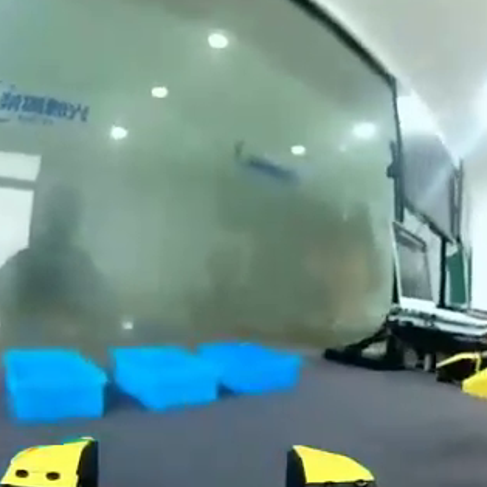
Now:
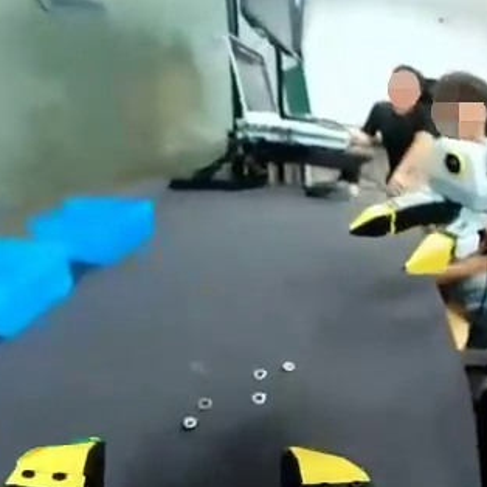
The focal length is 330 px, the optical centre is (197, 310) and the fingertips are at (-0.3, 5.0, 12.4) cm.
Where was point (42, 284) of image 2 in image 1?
[193, 385]
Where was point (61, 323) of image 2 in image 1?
[196, 416]
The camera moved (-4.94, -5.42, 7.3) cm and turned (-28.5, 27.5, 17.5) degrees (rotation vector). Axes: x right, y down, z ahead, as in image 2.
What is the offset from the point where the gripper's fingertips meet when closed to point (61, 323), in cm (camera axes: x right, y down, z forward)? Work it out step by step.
Same point in image 1: (196, 416)
Lens distortion: too large to triangulate
Depth by eye ~ 31.4 cm
Right of the camera ~ -13.8 cm
Down from the camera ~ 1.3 cm
From the fingertips = (right, down, depth) - fingertips = (-13.8, 1.3, 31.4) - (-0.3, 5.0, 12.4) = (-13.5, -3.7, 19.0) cm
Between the fingers? no
